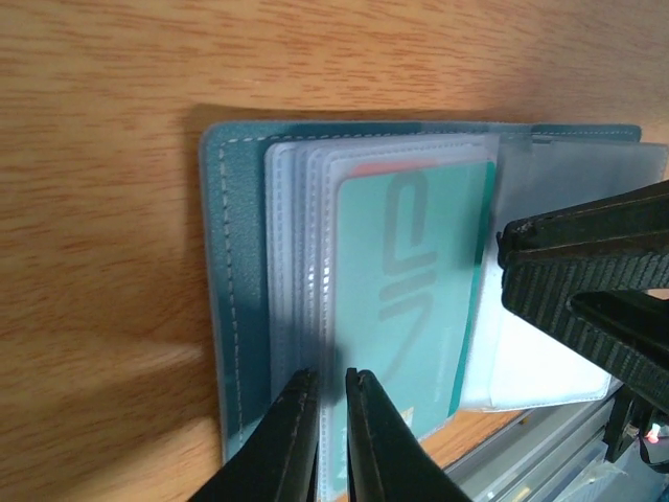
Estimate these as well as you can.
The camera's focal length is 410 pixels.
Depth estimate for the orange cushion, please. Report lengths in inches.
I don't see an orange cushion.

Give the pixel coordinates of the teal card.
(418, 282)

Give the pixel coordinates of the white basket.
No white basket in view, so I can't say.

